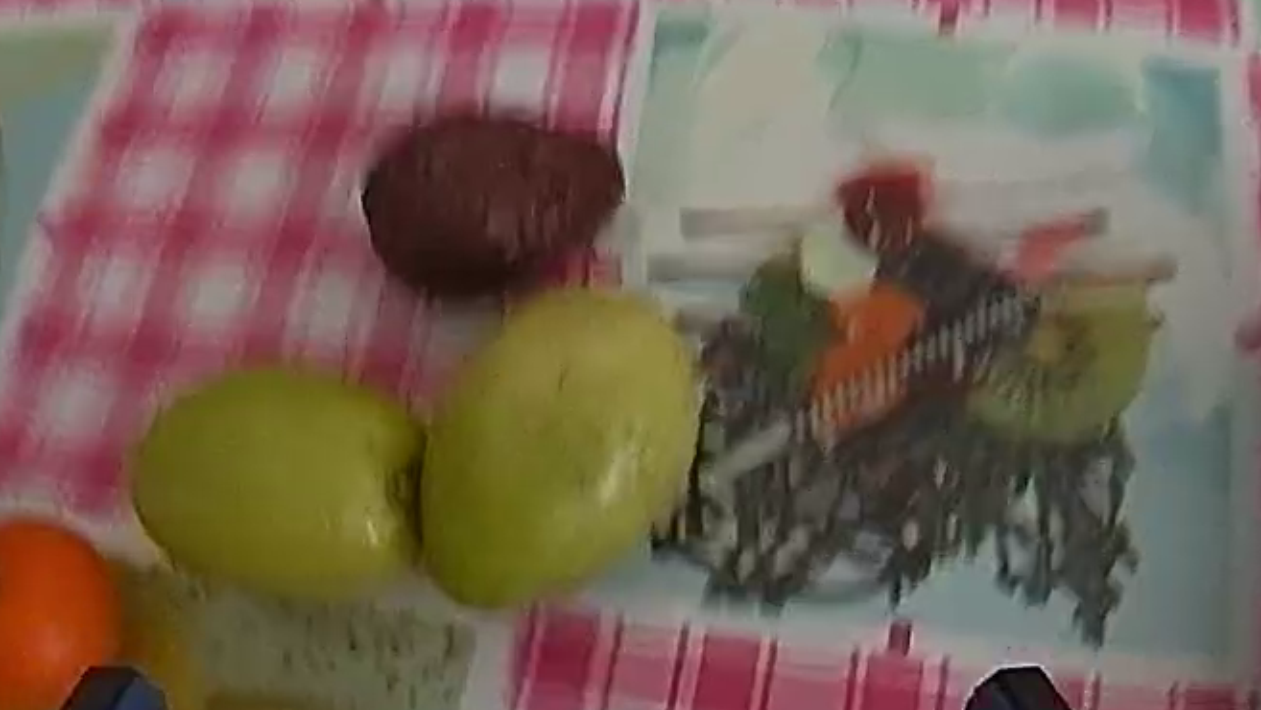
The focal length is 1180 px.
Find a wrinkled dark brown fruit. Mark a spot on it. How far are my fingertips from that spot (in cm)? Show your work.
Where the fingertips would meet: pixel (566, 693), depth ~ 12.9 cm
Wrinkled dark brown fruit: pixel (471, 206), depth ~ 19.8 cm
Forward = object depth - fingertip depth = 19.8 - 12.9 = 6.9 cm
Right of the fingertips ~ -1.6 cm
Down from the fingertips ~ -6.4 cm
Straight-line distance = sqrt(forward**2 + right**2 + down**2) = sqrt(6.9**2 + (-1.6)**2 + (-6.4)**2) = 9.5 cm
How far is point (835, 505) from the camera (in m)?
0.190
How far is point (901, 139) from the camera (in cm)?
21.3
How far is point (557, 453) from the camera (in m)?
0.168
